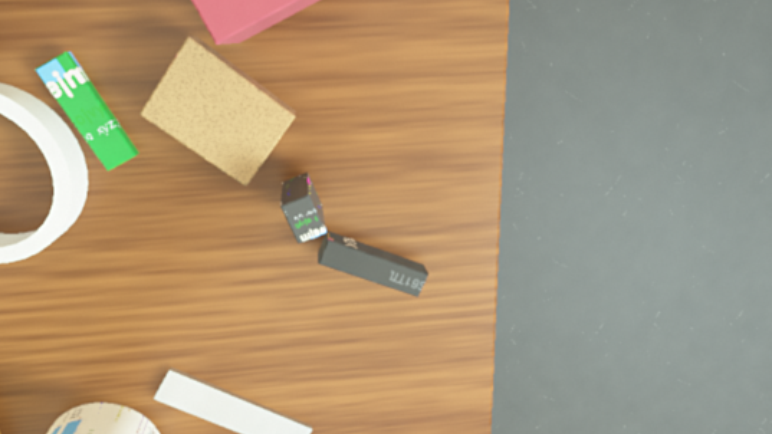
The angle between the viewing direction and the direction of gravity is 19°.
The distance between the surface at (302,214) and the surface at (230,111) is 2.6 inches.
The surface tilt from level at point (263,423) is 0°.
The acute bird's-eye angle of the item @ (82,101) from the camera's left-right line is 64°.
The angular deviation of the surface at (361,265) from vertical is 90°.
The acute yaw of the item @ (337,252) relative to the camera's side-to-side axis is 23°.
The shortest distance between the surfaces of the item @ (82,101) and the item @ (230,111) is 0.8 inches.
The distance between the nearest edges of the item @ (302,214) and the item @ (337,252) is 0.6 inches.
